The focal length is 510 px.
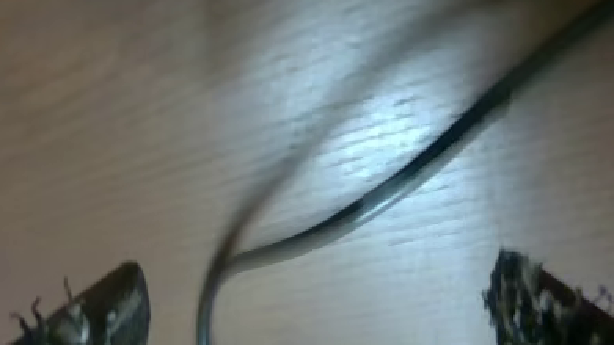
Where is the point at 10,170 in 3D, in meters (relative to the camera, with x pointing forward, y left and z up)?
(0.144, 0.084, 0.001)

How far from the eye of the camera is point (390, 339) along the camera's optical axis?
17.0cm

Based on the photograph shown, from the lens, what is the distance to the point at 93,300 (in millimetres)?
80

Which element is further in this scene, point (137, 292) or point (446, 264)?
point (446, 264)

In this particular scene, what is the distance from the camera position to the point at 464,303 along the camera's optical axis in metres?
0.154

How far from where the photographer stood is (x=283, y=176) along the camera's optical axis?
0.433ft

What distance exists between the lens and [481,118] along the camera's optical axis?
0.114 m

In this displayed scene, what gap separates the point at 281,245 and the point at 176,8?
0.239 ft

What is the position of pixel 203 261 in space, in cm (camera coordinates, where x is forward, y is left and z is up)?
(15.8, 3.1, -2.7)

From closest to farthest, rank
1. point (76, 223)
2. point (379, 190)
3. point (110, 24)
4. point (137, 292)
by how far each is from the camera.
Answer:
point (137, 292)
point (110, 24)
point (379, 190)
point (76, 223)

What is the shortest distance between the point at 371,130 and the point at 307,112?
1.6 cm

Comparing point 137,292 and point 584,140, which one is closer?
point 137,292

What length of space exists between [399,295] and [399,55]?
0.079 metres

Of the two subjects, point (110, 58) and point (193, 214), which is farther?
point (193, 214)

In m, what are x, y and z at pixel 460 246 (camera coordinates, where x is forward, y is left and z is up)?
(0.140, -0.042, -0.020)

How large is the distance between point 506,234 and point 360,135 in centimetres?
4.9

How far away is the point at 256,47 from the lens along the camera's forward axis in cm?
11.0

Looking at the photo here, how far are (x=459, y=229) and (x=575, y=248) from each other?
3.1cm

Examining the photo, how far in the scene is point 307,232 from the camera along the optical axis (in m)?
0.144

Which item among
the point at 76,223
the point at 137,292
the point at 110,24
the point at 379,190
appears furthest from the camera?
the point at 76,223

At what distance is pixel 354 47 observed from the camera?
0.107 meters

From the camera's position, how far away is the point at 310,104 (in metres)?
0.117

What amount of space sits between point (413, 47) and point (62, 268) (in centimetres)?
13.4
